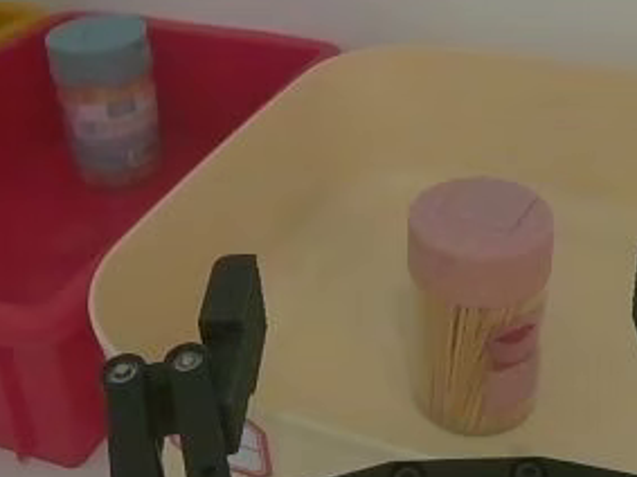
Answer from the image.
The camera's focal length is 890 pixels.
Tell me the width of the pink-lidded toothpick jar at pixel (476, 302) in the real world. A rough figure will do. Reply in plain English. For the pink-lidded toothpick jar at pixel (476, 302), the width is 4 centimeters.
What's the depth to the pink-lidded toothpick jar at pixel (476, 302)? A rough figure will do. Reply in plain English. Along the camera's viewing axis, the pink-lidded toothpick jar at pixel (476, 302) is 29 centimeters out.
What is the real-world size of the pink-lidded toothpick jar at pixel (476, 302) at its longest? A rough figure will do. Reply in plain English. The true length of the pink-lidded toothpick jar at pixel (476, 302), not its pixel size, is 9 centimeters.
